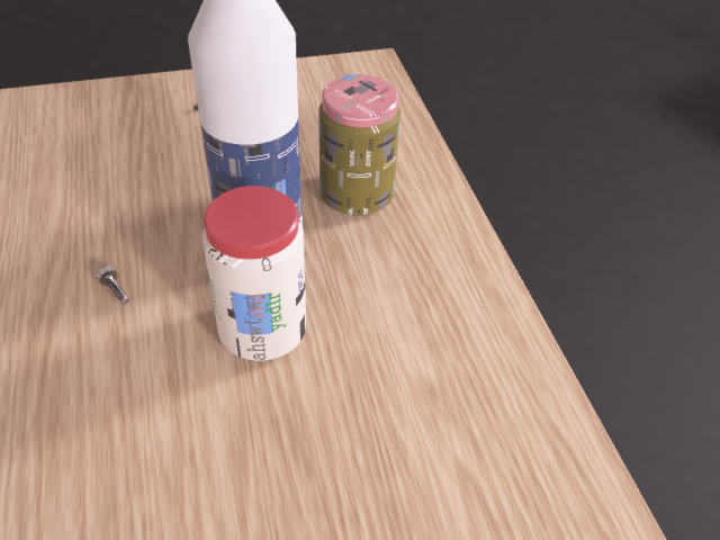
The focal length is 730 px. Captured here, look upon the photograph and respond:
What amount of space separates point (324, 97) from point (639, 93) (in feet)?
5.569

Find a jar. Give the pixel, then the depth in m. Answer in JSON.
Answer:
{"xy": [358, 143], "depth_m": 0.724}

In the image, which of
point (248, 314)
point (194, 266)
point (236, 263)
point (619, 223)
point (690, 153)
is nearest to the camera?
point (236, 263)

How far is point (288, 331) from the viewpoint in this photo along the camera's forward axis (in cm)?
64.2

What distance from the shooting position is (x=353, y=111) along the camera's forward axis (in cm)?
70.9

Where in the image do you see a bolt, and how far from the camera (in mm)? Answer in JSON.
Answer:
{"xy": [109, 280], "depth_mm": 707}

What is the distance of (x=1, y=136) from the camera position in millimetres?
880

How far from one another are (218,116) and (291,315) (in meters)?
0.180

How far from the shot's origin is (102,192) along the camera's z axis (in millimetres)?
815

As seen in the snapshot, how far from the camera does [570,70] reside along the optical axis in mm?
2228

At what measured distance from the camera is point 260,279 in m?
0.579

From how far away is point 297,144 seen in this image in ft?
2.207

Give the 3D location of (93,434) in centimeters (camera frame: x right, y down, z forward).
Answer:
(-22.0, 13.7, 60.4)

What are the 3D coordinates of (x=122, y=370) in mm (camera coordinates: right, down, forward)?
(-212, 90, 650)

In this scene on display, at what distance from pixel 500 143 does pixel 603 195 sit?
1.016ft

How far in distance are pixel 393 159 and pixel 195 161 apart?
0.812ft

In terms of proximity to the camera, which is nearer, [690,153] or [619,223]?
[619,223]

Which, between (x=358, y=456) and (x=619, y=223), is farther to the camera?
(x=619, y=223)

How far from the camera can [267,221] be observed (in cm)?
57.8
